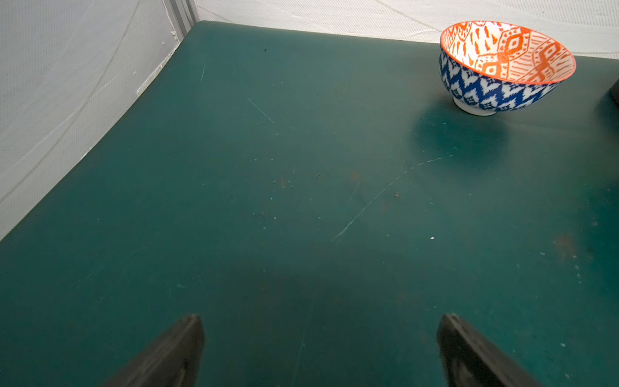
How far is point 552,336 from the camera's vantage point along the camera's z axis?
0.14 metres

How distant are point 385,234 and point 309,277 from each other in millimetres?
65

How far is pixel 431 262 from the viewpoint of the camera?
0.17 meters

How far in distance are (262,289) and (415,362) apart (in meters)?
0.10

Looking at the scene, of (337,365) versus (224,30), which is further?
(224,30)

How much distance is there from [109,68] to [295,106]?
230mm

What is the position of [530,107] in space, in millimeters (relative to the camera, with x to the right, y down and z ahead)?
(255, -93, 271)

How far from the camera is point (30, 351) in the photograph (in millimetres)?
155

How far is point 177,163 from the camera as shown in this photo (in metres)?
0.24

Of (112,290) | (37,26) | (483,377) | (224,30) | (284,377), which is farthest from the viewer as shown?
(224,30)

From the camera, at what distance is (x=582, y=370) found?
0.13 metres

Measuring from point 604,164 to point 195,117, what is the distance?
40.8cm

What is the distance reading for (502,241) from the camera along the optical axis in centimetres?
17.8

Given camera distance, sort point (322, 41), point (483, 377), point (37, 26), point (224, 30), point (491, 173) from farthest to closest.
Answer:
point (224, 30), point (322, 41), point (37, 26), point (491, 173), point (483, 377)

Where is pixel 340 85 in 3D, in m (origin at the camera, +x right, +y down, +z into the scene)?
(0.040, -0.125, 0.306)

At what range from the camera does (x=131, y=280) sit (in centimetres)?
17.6

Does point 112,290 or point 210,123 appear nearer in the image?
point 112,290

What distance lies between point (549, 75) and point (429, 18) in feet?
0.60

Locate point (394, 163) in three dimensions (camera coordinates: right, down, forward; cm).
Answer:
(7.9, -2.6, 22.7)

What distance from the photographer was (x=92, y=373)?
0.480 ft

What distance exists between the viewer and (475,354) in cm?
7.1

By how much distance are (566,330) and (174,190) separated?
295 mm

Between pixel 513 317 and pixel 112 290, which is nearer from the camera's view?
pixel 513 317
